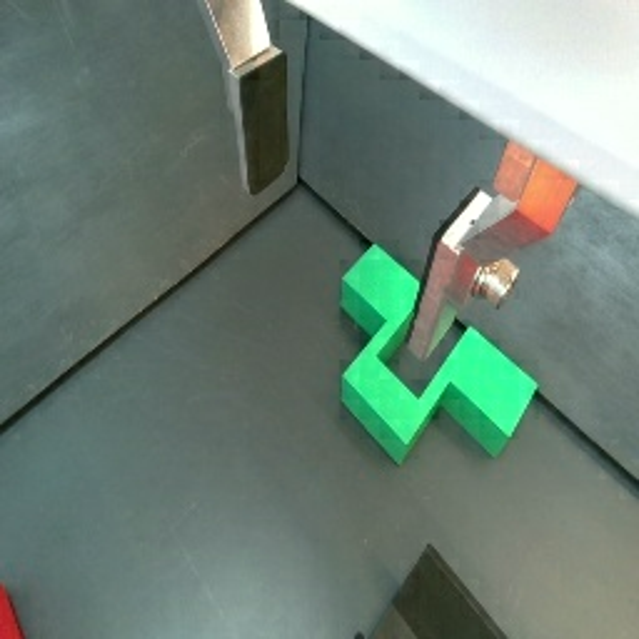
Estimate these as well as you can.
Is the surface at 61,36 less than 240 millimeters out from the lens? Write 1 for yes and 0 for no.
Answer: 0
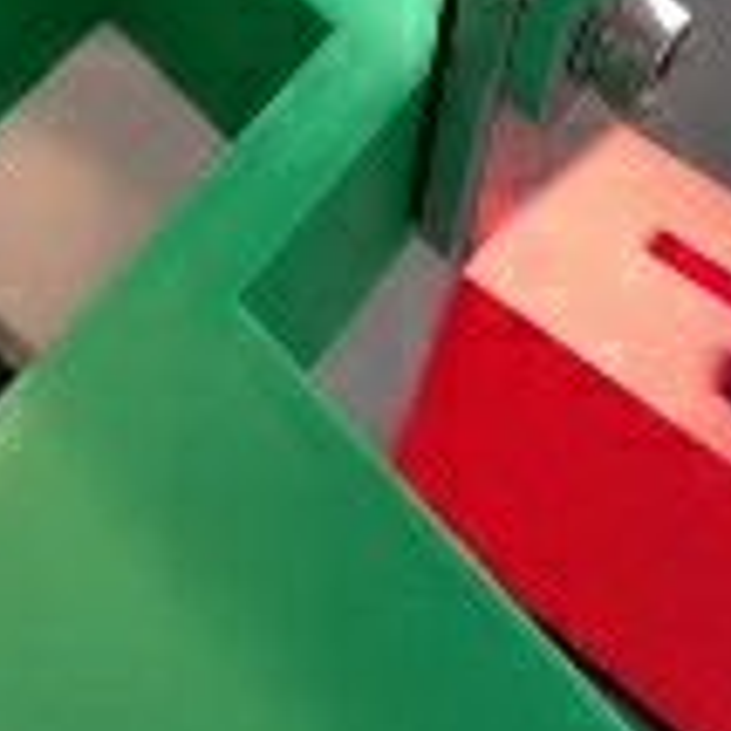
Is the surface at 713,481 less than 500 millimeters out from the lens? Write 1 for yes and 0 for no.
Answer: 1
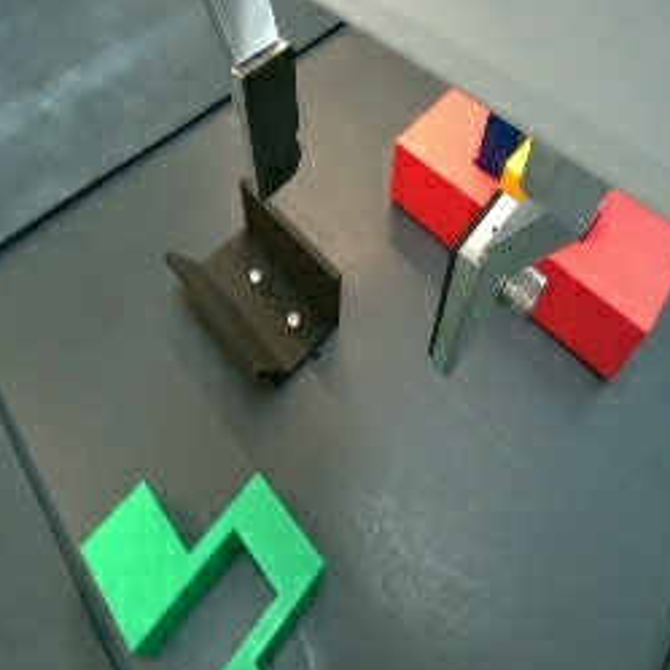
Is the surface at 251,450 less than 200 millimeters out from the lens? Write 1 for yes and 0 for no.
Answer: 0
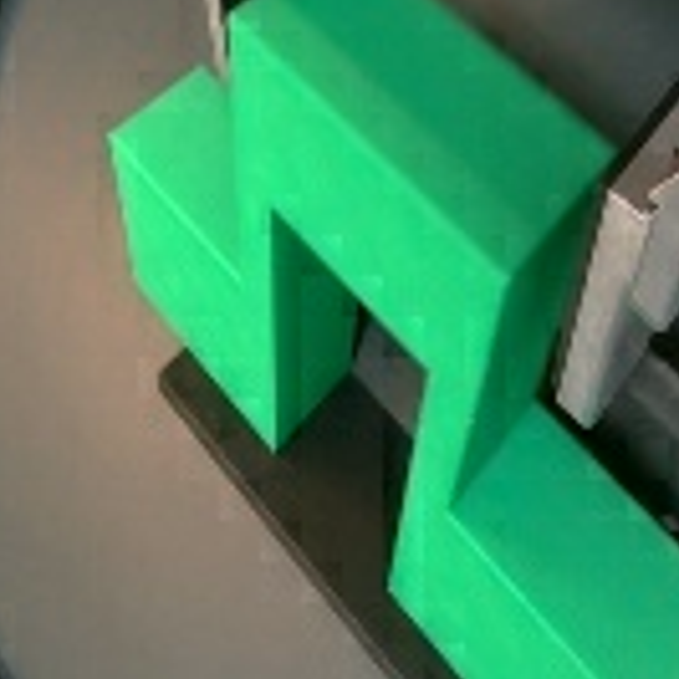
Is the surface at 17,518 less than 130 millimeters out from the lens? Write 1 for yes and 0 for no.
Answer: 0
